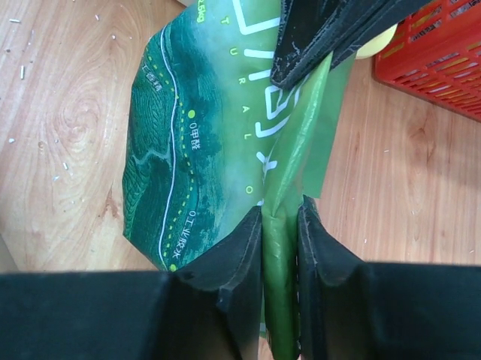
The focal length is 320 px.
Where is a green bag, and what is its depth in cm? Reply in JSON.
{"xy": [228, 135], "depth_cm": 15.6}
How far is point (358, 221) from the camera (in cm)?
37.4
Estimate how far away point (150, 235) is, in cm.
18.5
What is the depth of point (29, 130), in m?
0.243
